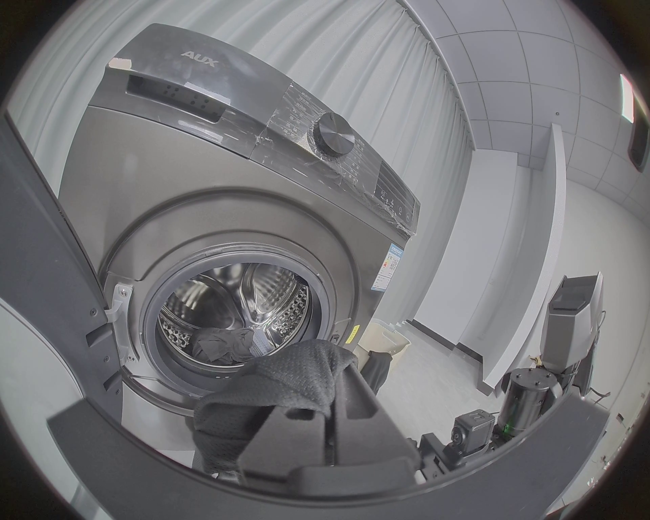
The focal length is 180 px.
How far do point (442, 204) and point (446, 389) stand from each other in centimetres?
178.9

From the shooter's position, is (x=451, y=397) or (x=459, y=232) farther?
(x=459, y=232)

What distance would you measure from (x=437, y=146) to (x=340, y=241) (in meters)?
1.809

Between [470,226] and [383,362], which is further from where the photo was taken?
[470,226]

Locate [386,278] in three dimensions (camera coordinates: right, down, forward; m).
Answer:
(0.142, 0.046, 0.397)

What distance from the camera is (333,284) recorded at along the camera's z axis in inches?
12.63

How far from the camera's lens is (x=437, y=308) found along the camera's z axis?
2.067 metres

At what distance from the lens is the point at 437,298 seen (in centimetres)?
208.4

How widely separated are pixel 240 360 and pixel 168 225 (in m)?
0.360

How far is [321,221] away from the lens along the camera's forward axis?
0.828 ft

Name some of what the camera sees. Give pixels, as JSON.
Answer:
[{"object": "garment", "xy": [284, 386]}]

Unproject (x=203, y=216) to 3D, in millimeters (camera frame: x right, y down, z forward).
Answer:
(-135, -48, 170)

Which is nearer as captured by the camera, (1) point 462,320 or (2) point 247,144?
(2) point 247,144

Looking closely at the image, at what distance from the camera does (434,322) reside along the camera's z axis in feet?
6.745

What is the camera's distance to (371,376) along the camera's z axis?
55.1 cm

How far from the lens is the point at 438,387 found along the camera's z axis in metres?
0.988

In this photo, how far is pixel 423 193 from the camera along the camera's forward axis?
1365 millimetres

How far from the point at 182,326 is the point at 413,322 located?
2.583m
